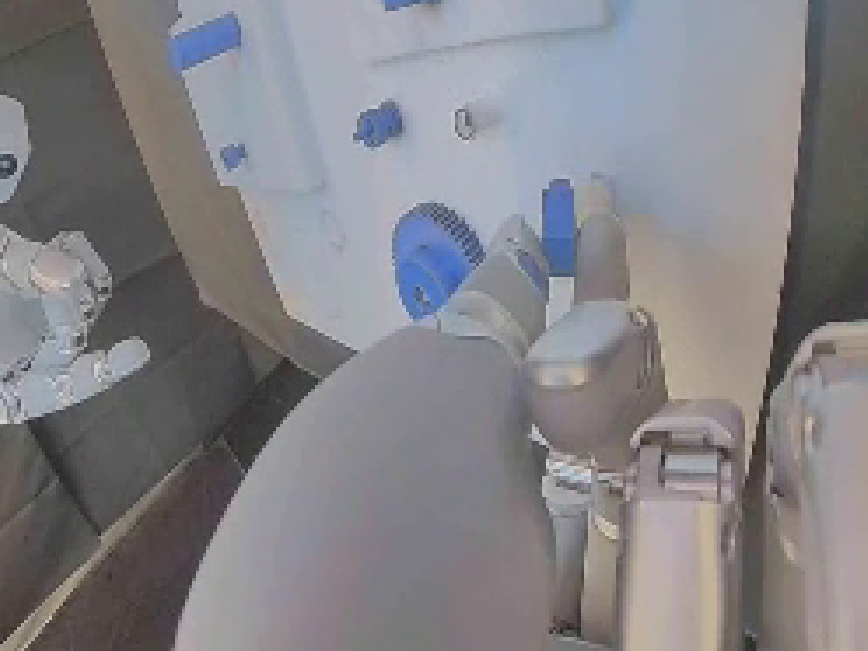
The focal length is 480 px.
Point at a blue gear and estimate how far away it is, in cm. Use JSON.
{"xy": [435, 250], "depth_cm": 20.3}
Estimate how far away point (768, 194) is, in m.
0.12
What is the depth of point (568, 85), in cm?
13.6
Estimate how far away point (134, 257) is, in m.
0.92
